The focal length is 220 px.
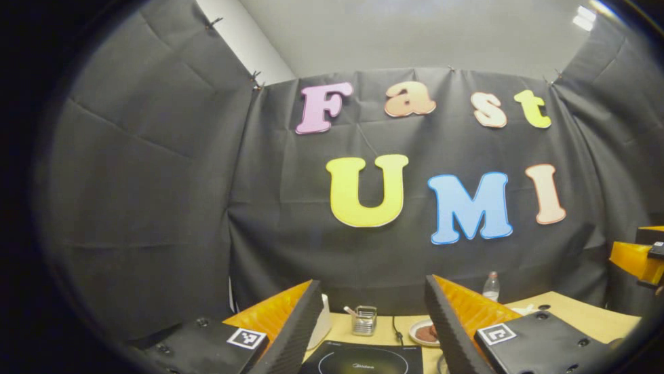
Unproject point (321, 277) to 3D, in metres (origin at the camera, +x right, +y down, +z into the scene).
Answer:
(-0.057, 0.448, 0.873)

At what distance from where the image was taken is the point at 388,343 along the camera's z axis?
1.745 ft

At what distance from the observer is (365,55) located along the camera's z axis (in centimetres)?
215.2

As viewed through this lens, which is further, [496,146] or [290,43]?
[290,43]

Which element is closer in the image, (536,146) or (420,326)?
(420,326)

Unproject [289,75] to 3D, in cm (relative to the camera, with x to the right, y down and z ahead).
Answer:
(-61.0, -161.8, 242.2)

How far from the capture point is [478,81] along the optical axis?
0.91m

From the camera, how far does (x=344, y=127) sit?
40.87 inches

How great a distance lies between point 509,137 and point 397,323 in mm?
1125

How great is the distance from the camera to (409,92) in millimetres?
994

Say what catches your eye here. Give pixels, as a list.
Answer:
- pot (445, 372)
- small wire basket (365, 319)

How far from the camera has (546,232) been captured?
608 millimetres

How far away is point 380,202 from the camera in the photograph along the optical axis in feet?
2.92

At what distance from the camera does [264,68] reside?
1.90 m

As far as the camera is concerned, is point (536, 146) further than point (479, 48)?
No

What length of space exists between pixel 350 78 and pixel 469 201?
101.6 cm

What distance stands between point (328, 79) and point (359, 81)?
8.39 inches

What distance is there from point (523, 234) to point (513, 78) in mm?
1131
